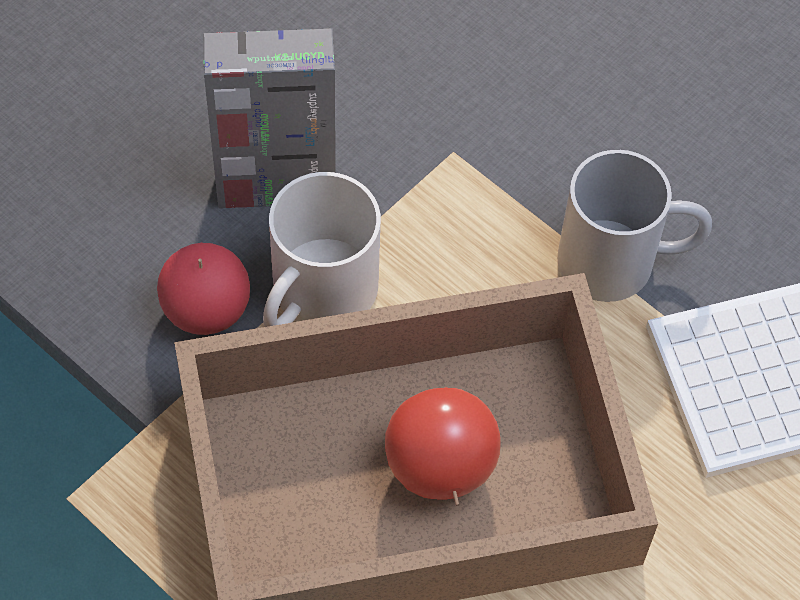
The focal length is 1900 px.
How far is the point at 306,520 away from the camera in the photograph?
135.8 cm

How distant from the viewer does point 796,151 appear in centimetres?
153.0

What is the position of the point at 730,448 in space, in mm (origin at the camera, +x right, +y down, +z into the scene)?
(240, 108, 1379)

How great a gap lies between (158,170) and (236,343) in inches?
8.74

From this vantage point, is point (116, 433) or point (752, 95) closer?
point (752, 95)

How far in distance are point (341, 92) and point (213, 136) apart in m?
0.18

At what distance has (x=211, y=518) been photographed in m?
1.28

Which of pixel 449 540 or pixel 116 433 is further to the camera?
pixel 116 433

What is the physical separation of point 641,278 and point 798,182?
0.17 m

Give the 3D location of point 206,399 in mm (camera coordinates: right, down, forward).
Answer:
(-143, 73, 1403)

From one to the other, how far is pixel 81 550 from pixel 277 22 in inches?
38.53

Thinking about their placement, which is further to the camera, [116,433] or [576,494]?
[116,433]

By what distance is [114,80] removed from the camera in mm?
1547

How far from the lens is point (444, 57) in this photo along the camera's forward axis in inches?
61.70

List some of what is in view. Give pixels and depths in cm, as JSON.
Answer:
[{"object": "mug", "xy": [323, 234], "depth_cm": 146.6}]

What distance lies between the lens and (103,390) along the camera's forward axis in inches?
55.54

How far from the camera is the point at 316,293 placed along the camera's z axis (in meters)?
1.39

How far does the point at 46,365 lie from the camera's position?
2.47 m
